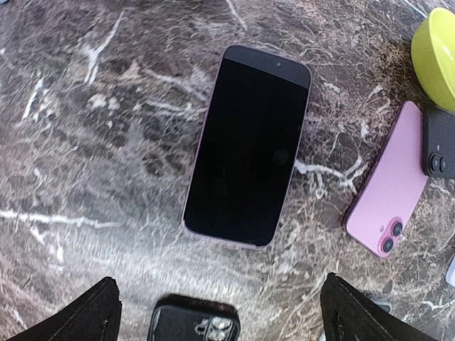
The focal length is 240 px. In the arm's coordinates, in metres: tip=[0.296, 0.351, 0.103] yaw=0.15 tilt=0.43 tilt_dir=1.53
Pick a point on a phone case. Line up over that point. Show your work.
Phone case: at (180, 317)
Spot straight below the gripper: (212, 238)
Gap right in the picture ≈ -0.028 m
Gap up in the picture ≈ -0.076 m
Picture right, in the arm's axes = (cos(yaw), sin(yaw)) = (cos(0.15), sin(0.15)) = (0.989, 0.149)
Picture up, in the arm's axes = (-sin(yaw), cos(yaw)) = (-0.149, 0.989)
Move = gap right × picture right + gap up × picture up = -0.028 × (0.989, 0.149) + (-0.076) × (-0.149, 0.989) = (-0.016, -0.079) m
Goal = tip + move = (0.296, 0.351) + (-0.016, -0.079) = (0.280, 0.272) m
Distance to move = √((-0.016)² + (-0.079)²) = 0.081 m
Lined up already (within 0.02 m)? 0.081 ≥ 0.02, so no
